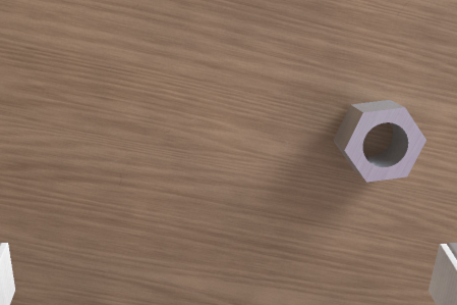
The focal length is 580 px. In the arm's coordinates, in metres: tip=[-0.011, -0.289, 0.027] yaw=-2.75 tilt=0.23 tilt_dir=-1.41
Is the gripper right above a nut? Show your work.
Nut: at (396, 150)
Spot straight below the gripper: (191, 136)
Gap right in the image ≈ 0.094 m
Gap up in the image ≈ -0.005 m
Image right, in the arm's axes = (cos(yaw), sin(yaw)) = (cos(-2.75), sin(-2.75)) = (-0.924, -0.382)
Image up, in the arm's axes = (-sin(yaw), cos(yaw)) = (0.382, -0.924)
Move = gap right × image right + gap up × image up = 0.094 × (-0.924, -0.382) + (-0.005) × (0.382, -0.924) = (-0.089, -0.031) m
Goal = tip + move = (-0.011, -0.289) + (-0.089, -0.031) = (-0.100, -0.320) m
Distance to move = √((-0.089)² + (-0.031)²) = 0.094 m
Lined up (within 0.02 m)? 0.094 ≥ 0.02, so no
